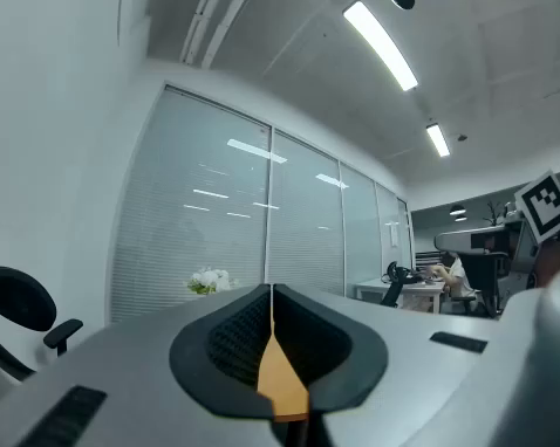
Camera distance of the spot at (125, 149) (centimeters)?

85.0 cm

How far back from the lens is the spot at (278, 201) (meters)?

1.583 m

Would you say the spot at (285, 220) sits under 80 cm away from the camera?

no

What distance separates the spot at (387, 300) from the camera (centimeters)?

149.3 cm

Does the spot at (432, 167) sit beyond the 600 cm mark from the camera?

no

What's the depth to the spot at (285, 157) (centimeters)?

170.7 cm

